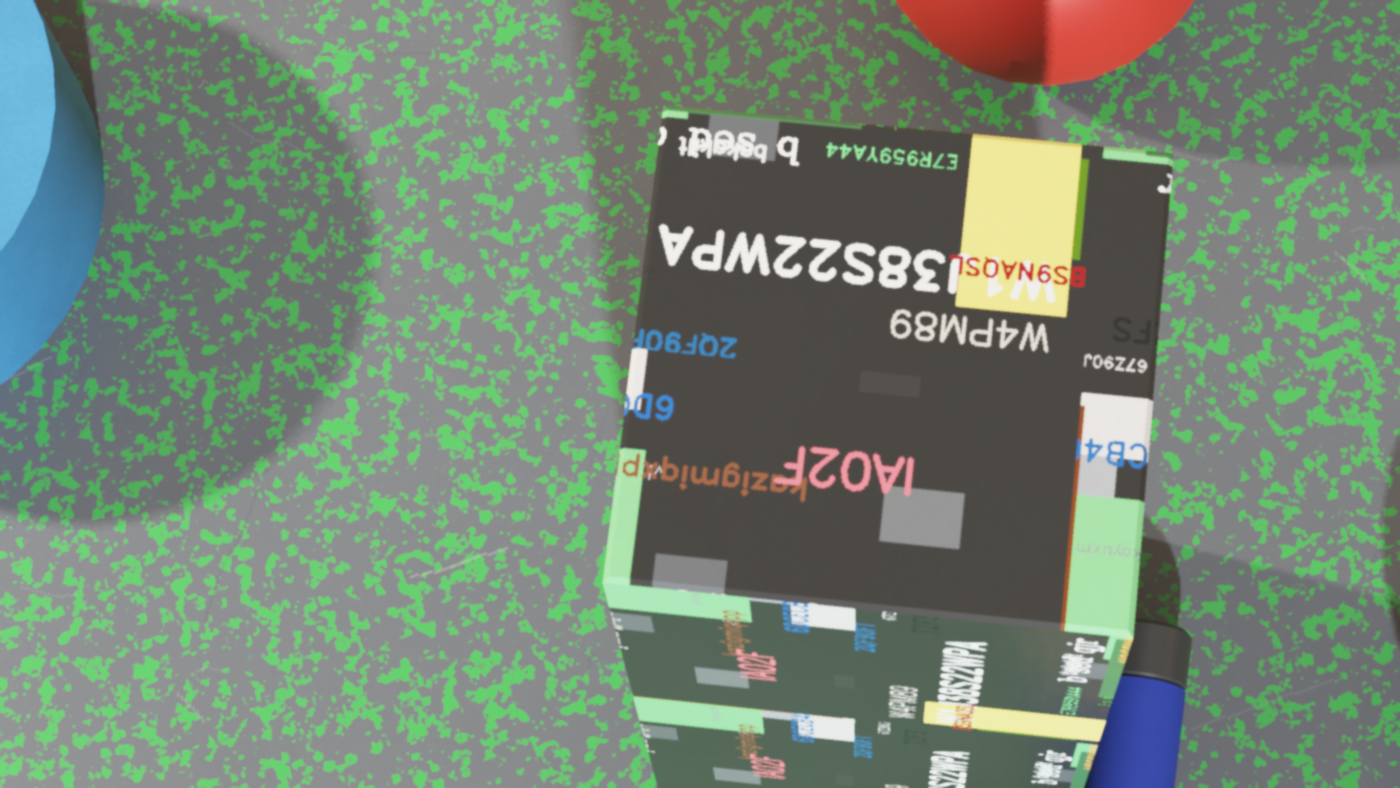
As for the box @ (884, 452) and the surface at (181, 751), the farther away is the surface at (181, 751).
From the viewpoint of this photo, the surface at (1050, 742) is 56 centimetres away.
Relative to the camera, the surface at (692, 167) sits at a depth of 51 centimetres.
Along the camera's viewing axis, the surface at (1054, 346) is 50 centimetres out.
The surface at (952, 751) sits 58 centimetres from the camera.
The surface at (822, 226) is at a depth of 51 centimetres.
